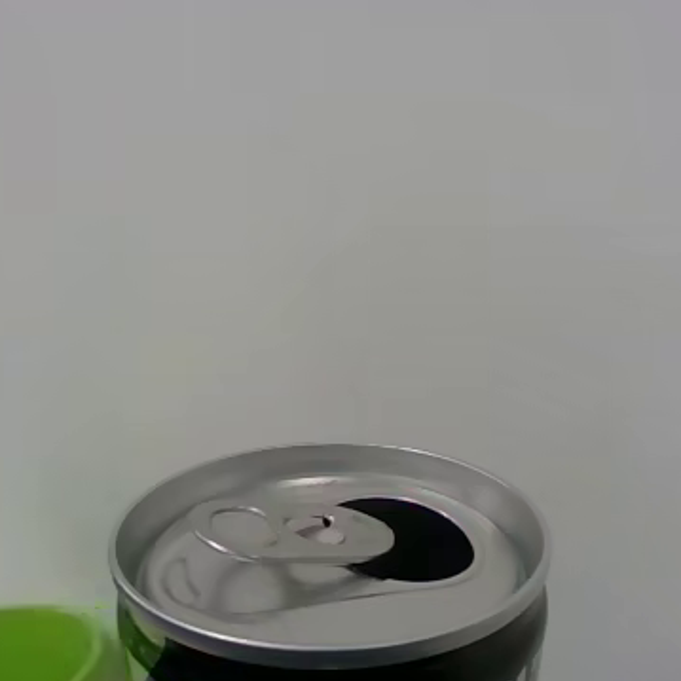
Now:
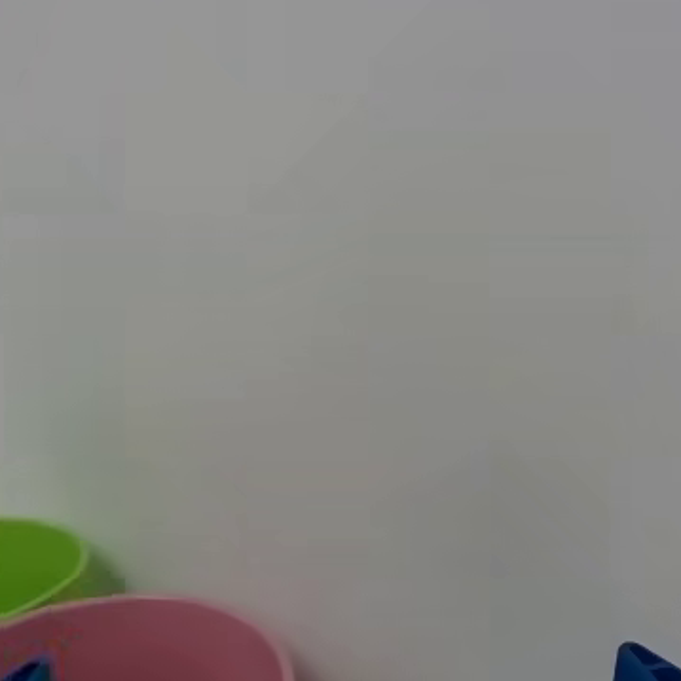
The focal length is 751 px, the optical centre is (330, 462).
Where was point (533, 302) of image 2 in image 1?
[532, 377]
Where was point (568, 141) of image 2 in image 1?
[554, 209]
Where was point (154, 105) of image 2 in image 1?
[133, 195]
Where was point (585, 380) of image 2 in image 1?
[593, 455]
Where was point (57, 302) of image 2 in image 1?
[55, 392]
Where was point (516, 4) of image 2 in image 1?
[489, 72]
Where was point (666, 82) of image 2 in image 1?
[654, 142]
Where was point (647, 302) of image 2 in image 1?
[653, 372]
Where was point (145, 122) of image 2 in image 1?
[125, 213]
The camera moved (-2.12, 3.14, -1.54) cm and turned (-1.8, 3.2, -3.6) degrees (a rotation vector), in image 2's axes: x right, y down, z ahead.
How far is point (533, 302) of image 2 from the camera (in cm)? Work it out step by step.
In image 1: (532, 377)
Lens distortion: small
Corrected for the turn = (532, 377) rotated by (1.8, -3.2, 3.6) degrees = (494, 366)
Parallax in y = 366 − 302 = 64 px
Pixels from centre = 366 − 462 = -96 px
Depth = (focal length × move down − pixels from centre × move ahead) / parallax = (751 × 3.14 − (-96) × (-1.54)) / 64 = (2358.14 − 147.84) / 64 = 2210.3 / 64 = 34.5 cm
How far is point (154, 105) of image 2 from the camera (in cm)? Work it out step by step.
In image 1: (133, 195)
Lens distortion: small
Corrected for the turn = (133, 195) rotated by (1.8, -3.2, 3.6) degrees = (103, 150)
Parallax in x = 103 − 154 = -51 px
Pixels from centre = 103 − 330 = -227 px
Depth = (focal length × move right − pixels from centre × move ahead) / parallax = (751 × (-2.12) − (-227) × (-1.54)) / (-51) = (-1592.12 − 349.58) / (-51) = -1941.7 / (-51) = 38.1 cm
